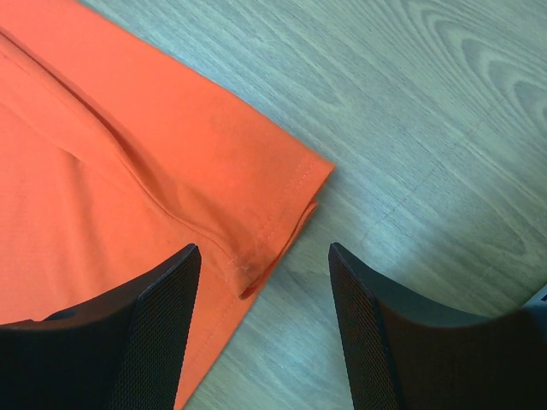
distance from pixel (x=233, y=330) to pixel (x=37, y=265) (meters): 0.154
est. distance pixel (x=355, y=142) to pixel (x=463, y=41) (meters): 0.090
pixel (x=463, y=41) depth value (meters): 0.208
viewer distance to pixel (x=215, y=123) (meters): 0.226
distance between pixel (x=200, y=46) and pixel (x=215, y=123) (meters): 0.053
